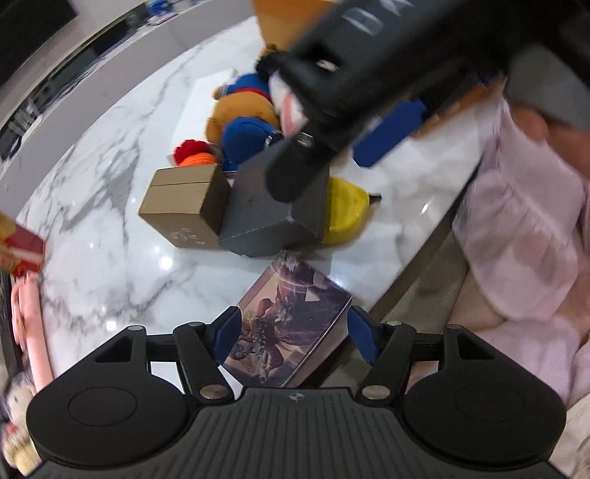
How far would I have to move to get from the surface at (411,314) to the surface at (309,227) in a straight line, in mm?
Looks like 102 mm.
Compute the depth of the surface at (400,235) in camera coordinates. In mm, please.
Looks like 193 mm.
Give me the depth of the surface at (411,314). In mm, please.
It's 185 mm away.
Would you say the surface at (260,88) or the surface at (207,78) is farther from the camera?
That's the surface at (207,78).
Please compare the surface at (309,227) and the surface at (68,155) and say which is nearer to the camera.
Pretty sure it's the surface at (309,227).
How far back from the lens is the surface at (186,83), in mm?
Around 357 mm.
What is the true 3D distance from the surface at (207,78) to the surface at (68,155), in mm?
Best guess: 326 mm.
